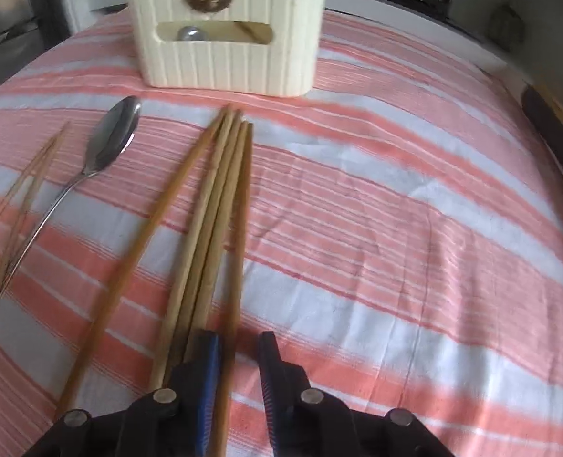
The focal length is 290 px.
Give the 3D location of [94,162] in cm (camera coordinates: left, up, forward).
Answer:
(12.1, 4.8, 16.3)

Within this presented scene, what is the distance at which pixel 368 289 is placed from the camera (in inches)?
5.52

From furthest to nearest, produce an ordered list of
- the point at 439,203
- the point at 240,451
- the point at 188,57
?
the point at 188,57
the point at 439,203
the point at 240,451

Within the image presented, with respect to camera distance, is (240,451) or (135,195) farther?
(135,195)

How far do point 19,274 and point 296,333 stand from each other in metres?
0.158

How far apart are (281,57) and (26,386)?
0.875 ft

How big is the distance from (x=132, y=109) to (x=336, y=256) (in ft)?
0.529

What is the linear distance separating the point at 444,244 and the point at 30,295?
0.795 ft

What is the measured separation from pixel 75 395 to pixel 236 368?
77 mm

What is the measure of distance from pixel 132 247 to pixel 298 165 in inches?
4.33

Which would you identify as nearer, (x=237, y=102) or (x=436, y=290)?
(x=436, y=290)

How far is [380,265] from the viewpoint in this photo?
0.149 meters

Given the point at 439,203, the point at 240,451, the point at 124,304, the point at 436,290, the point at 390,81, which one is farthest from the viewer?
the point at 390,81

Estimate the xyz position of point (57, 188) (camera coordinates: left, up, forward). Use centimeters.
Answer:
(15.0, 3.2, 15.5)

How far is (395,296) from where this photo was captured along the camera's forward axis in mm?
139

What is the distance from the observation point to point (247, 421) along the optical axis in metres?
0.099

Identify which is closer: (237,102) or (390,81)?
(237,102)

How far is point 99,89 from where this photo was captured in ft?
0.752

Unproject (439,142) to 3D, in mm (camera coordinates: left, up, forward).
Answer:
(-139, 77, 221)

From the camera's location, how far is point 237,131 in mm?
192

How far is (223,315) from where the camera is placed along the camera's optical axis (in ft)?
0.406

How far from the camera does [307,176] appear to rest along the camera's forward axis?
179 millimetres

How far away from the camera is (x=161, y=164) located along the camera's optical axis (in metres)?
0.173
